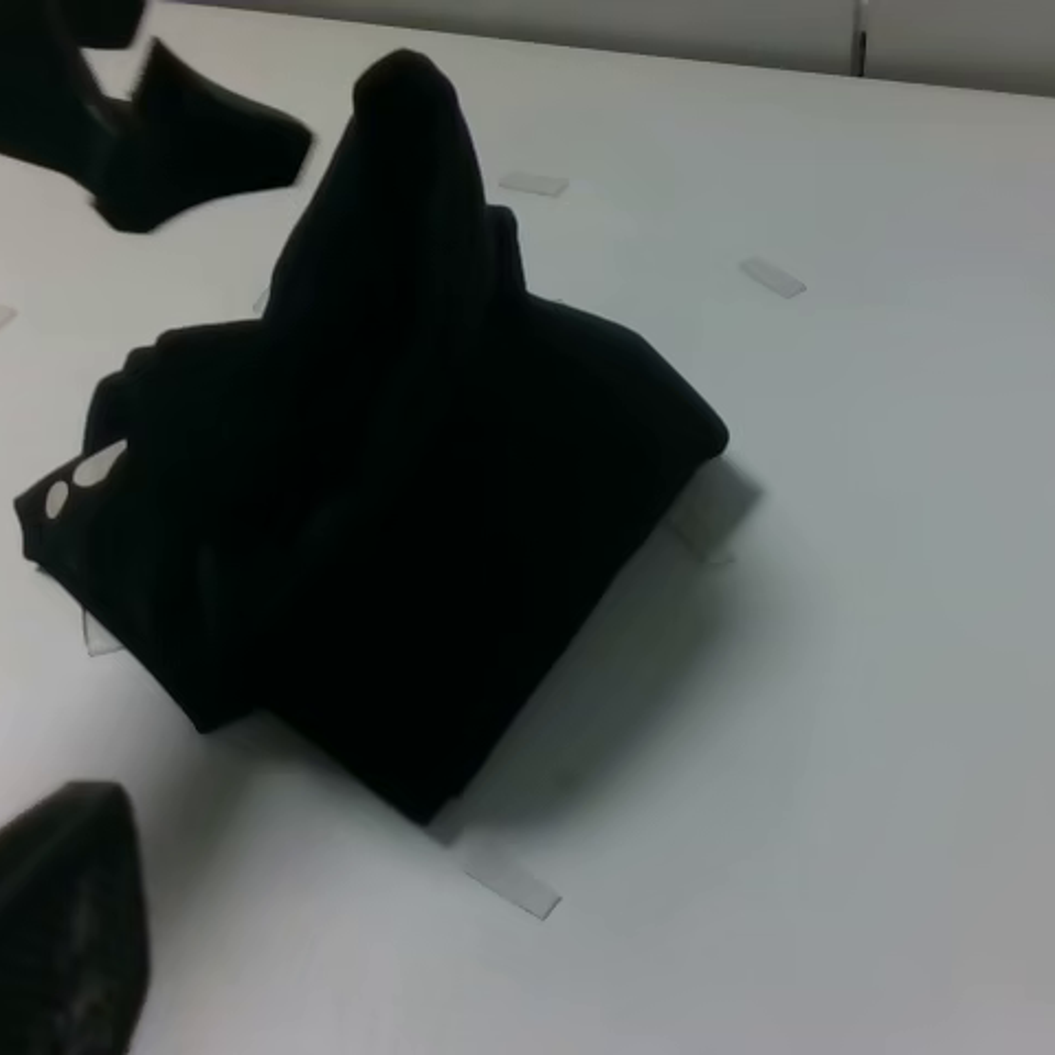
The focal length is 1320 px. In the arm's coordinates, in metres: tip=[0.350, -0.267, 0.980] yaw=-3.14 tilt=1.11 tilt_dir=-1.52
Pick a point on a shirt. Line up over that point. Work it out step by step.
Shirt: at (387, 462)
Spot straight below the gripper: below the image
Offset right in the image ~ -0.099 m
Offset up in the image ~ 0.262 m
Image right, in the arm's axes = (cos(yaw), sin(yaw)) = (cos(-3.14), sin(-3.14)) = (-1.000, -0.002)
Image up, in the arm's axes = (-sin(yaw), cos(yaw)) = (0.002, -1.000)
Move = offset right * image right + offset up * image up = -0.099 * (-1.000, -0.002) + 0.262 * (0.002, -1.000) = (0.100, -0.262) m
Target = tip + move = (0.350, -0.267) + (0.100, -0.262) = (0.450, -0.529) m
Distance to move = sqrt(0.100**2 + (-0.262)**2) = 0.280 m
Lined up before moving (within 0.02 m)? 0.280 >= 0.02, so no
